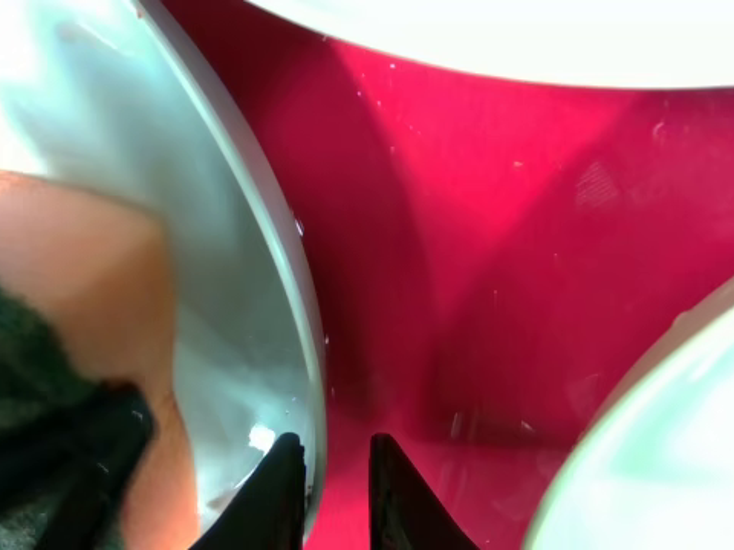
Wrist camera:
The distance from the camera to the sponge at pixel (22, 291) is 6.9 centimeters.
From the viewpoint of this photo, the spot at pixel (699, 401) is 7.9 centimeters away.
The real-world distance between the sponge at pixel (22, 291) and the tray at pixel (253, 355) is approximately 4.4 centimeters.
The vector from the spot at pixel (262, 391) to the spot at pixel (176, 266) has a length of 3.2 centimeters.
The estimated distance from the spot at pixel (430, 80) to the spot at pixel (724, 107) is 3.8 centimeters.
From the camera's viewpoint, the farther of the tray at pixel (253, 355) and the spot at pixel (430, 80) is the tray at pixel (253, 355).
